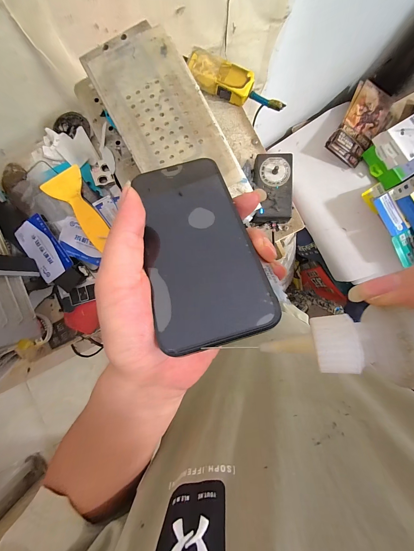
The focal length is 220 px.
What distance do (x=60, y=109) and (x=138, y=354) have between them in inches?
17.98

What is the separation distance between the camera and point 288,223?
32.7 centimetres

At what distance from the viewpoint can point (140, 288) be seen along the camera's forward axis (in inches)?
4.92

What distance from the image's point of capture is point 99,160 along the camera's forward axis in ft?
1.08

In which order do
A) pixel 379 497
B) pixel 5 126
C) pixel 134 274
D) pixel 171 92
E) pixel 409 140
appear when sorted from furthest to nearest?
pixel 409 140, pixel 5 126, pixel 171 92, pixel 379 497, pixel 134 274

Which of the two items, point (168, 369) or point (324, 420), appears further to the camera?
point (324, 420)

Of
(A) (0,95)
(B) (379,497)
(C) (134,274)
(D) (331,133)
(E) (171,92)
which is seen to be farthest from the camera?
(D) (331,133)

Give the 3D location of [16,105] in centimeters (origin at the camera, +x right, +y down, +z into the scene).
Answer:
(-28.9, -25.8, 33.3)

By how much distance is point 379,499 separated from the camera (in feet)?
0.50

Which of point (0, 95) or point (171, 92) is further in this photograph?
point (0, 95)

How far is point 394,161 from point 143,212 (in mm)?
798

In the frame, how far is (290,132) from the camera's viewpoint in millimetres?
779

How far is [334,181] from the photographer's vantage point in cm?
75.5

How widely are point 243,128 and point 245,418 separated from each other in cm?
38.4

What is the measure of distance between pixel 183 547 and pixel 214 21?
63.3cm

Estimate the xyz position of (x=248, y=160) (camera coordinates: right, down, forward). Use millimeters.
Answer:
(63, -173, 331)

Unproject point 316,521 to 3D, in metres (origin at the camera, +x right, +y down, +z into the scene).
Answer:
(0.073, 0.163, 0.147)

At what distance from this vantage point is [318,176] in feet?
2.49

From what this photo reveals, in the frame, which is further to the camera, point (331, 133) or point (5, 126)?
point (331, 133)

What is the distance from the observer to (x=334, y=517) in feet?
0.48

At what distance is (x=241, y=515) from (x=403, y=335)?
0.589 ft

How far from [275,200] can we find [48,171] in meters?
0.32

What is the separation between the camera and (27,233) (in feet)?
1.01
